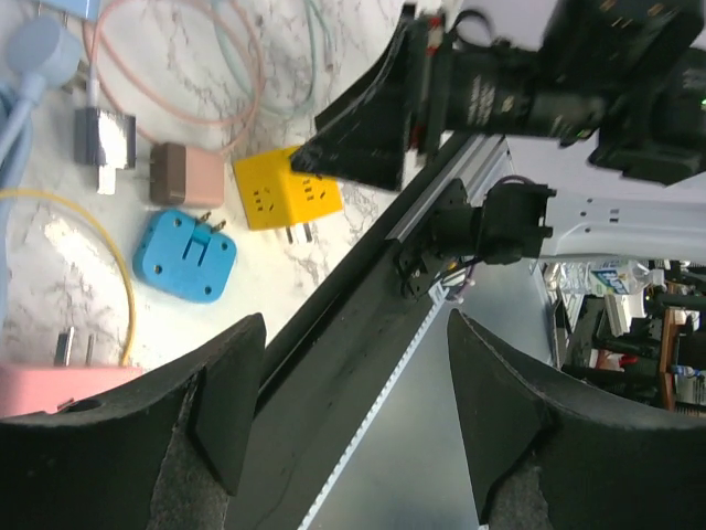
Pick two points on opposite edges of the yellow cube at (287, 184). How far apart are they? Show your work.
Actual span ≈ 5.7 cm
Opposite edges: (278, 149), (297, 224)
Span in pixels = √((297 - 278)² + (224 - 149)²) = 77 px
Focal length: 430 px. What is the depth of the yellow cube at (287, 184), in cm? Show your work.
Distance = focal length · actual span / span in pixels = 430 · 5.7 / 77 = 31.8 cm
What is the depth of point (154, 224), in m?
0.292
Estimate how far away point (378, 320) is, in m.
0.489
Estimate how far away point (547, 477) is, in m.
0.069
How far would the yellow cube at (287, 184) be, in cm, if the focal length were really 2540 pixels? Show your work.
Distance = focal length · actual span / span in pixels = 2540 · 5.7 / 77 = 188.0 cm
